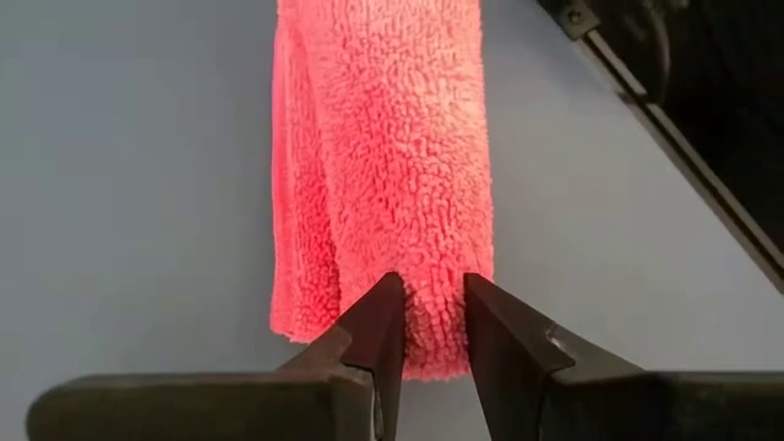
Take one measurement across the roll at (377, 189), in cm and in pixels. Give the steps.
Actual size ~ 7.0 cm
Edges: (272, 189), (490, 189)
Size in the image = 490 - 272 = 218 px
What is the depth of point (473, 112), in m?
0.114
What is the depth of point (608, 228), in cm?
17.7
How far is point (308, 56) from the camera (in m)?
0.123
